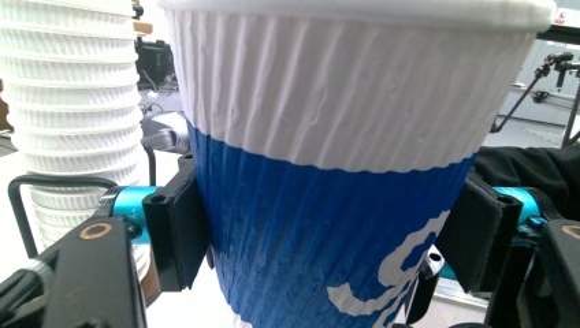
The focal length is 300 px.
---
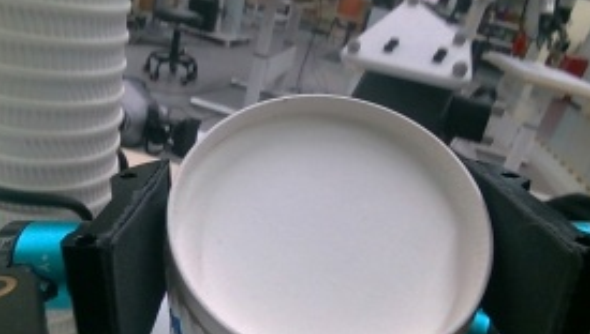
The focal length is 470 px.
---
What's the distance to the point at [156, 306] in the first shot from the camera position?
Somewhere near 25.9 cm.
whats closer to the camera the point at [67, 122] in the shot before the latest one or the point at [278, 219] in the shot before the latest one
It looks like the point at [278, 219] in the shot before the latest one is nearer.
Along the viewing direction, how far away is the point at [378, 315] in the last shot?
Maybe 8.1 cm.
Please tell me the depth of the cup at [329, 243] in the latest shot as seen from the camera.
Estimated at 8.9 cm.
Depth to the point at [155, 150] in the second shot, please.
Estimated at 203.5 cm.
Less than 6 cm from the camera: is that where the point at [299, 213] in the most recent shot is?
No.
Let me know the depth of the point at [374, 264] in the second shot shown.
Its depth is about 8.7 cm.
